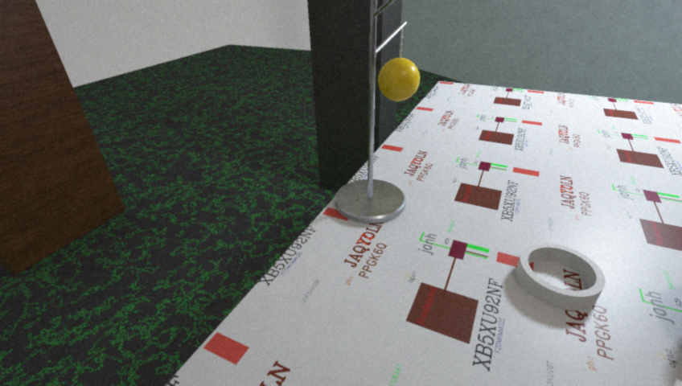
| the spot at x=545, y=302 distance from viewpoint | 43 cm. |
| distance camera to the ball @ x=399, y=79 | 55 cm. |
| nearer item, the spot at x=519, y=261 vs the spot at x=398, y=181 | The spot at x=519, y=261. |
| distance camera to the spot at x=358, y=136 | 172 cm. |
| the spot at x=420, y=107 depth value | 103 cm. |
